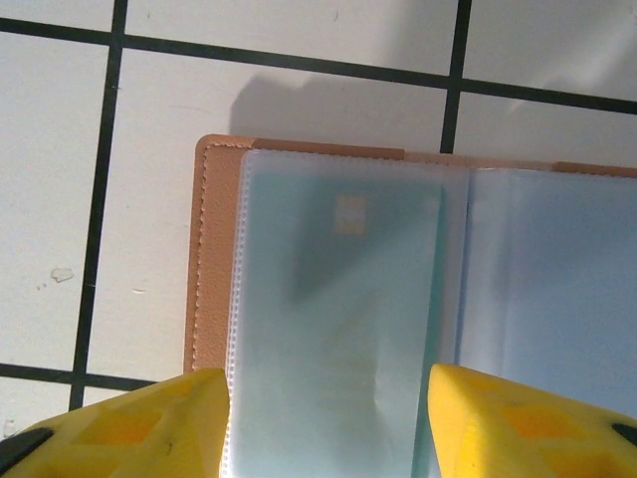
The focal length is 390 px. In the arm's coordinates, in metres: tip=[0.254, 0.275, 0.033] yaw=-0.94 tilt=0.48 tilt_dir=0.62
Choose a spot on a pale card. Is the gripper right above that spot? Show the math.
Pale card: at (338, 329)
Going straight down, the gripper lands at: (326, 371)
Offset right in the picture ~ 0.004 m
Offset up in the picture ~ 0.012 m
Picture right, in the arm's axes = (cos(yaw), sin(yaw)) = (cos(-0.94), sin(-0.94)) = (0.590, -0.808)
Picture up, in the arm's axes = (-sin(yaw), cos(yaw)) = (0.808, 0.590)
Move = offset right * picture right + offset up * picture up = 0.004 * (0.590, -0.808) + 0.012 * (0.808, 0.590) = (0.012, 0.004) m
Goal = tip + move = (0.254, 0.275) + (0.012, 0.004) = (0.266, 0.279) m
Distance to move = sqrt(0.012**2 + 0.004**2) = 0.013 m
Lined up (within 0.02 m)? 0.013 < 0.02, so yes
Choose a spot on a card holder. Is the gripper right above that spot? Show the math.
Card holder: at (210, 260)
Going straight down, the gripper lands at: (326, 371)
Offset right in the picture ~ -0.032 m
Offset up in the picture ~ 0.031 m
Picture right, in the arm's axes = (cos(yaw), sin(yaw)) = (cos(-0.94), sin(-0.94)) = (0.590, -0.808)
Picture up, in the arm's axes = (-sin(yaw), cos(yaw)) = (0.808, 0.590)
Move = offset right * picture right + offset up * picture up = -0.032 * (0.590, -0.808) + 0.031 * (0.808, 0.590) = (0.006, 0.044) m
Goal = tip + move = (0.254, 0.275) + (0.006, 0.044) = (0.260, 0.319) m
Distance to move = sqrt(0.006**2 + 0.044**2) = 0.044 m
Lined up (within 0.02 m)? 0.044 >= 0.02, so no
